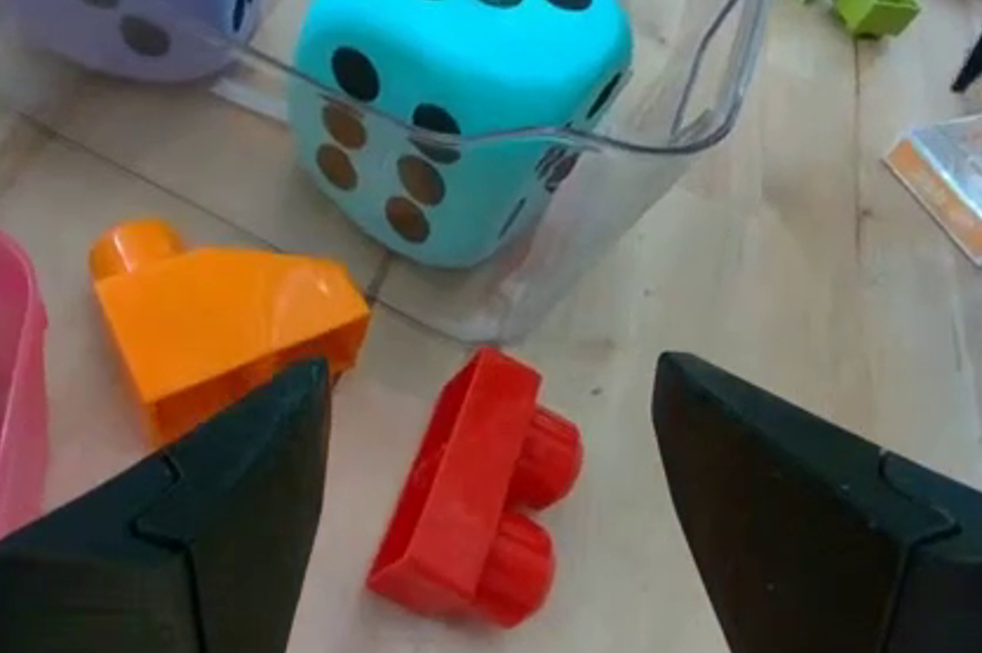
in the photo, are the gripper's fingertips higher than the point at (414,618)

Yep

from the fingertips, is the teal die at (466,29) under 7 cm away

Nope

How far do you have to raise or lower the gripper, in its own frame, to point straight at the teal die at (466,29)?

4.2 cm up

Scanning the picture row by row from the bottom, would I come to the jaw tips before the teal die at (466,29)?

Yep

